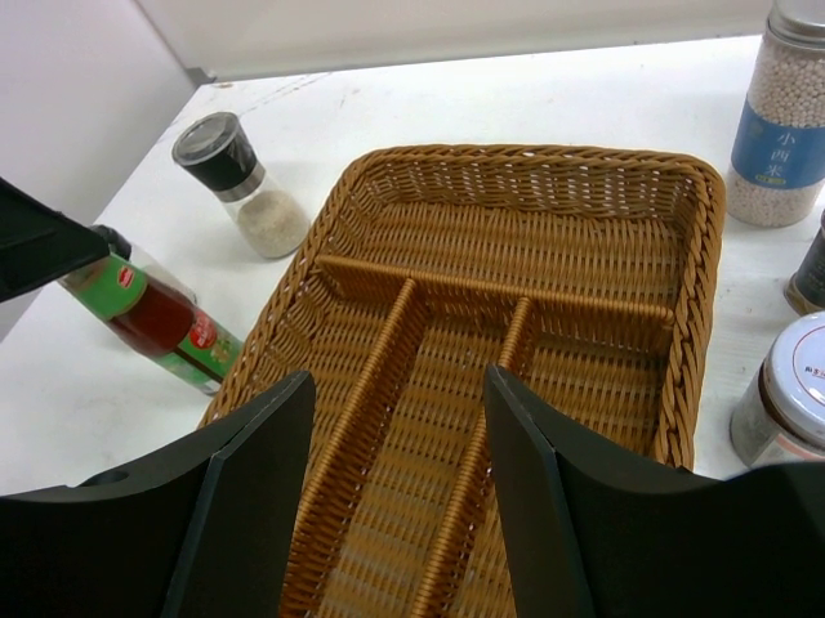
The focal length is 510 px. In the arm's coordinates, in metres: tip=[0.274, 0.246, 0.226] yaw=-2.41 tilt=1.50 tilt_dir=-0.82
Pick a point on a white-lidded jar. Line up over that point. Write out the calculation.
White-lidded jar: at (777, 421)
Spot straight below the gripper: (513, 528)
Error right in the picture ≈ 0.136 m
Error up in the picture ≈ 0.021 m
Picture right, in the arm's axes = (cos(yaw), sin(yaw)) = (cos(-2.41), sin(-2.41)) = (-0.744, -0.668)
Picture up, in the arm's axes = (-sin(yaw), cos(yaw)) = (0.668, -0.744)
Move = error right × picture right + error up × picture up = 0.136 × (-0.744, -0.668) + 0.021 × (0.668, -0.744) = (-0.087, -0.106) m
Goal = tip + move = (0.274, 0.246) + (-0.087, -0.106) = (0.187, 0.140) m
Distance to move = √((-0.087)² + (-0.106)²) = 0.137 m
Lined up before the move (within 0.02 m)? 0.137 ≥ 0.02, so no
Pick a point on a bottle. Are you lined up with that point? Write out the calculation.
Bottle: at (159, 322)
Spot straight below the gripper: (513, 528)
Error right in the picture ≈ -0.215 m
Error up in the picture ≈ 0.132 m
Picture right, in the arm's axes = (cos(yaw), sin(yaw)) = (cos(-2.41), sin(-2.41)) = (-0.744, -0.668)
Picture up, in the arm's axes = (-sin(yaw), cos(yaw)) = (0.668, -0.744)
Move = error right × picture right + error up × picture up = -0.215 × (-0.744, -0.668) + 0.132 × (0.668, -0.744) = (0.248, 0.045) m
Goal = tip + move = (0.274, 0.246) + (0.248, 0.045) = (0.522, 0.291) m
Distance to move = √(0.248² + 0.045²) = 0.252 m
Lined up (within 0.02 m)? 0.252 ≥ 0.02, so no
